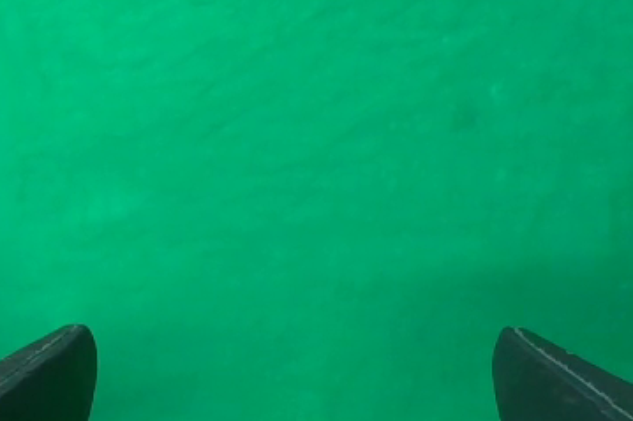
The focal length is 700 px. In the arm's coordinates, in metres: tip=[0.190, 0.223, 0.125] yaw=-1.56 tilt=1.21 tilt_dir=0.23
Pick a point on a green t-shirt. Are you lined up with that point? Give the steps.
Green t-shirt: pixel (300, 108)
Where the gripper would land, going straight down: (457, 380)
Offset right in the image: about -0.066 m
Offset up in the image: about 0.127 m
Image right, in the arm's axes = (cos(yaw), sin(yaw)) = (cos(-1.56), sin(-1.56)) = (0.011, -1.000)
Image up, in the arm's axes = (-sin(yaw), cos(yaw)) = (1.000, 0.011)
Move = offset right * image right + offset up * image up = -0.066 * (0.011, -1.000) + 0.127 * (1.000, 0.011) = (0.126, 0.067) m
New position = tip + move = (0.190, 0.223) + (0.126, 0.067) = (0.316, 0.290) m
Distance to move = sqrt(0.126^2 + 0.067^2) = 0.143 m
Lined up (within 0.02 m)? 0.143 >= 0.02, so no
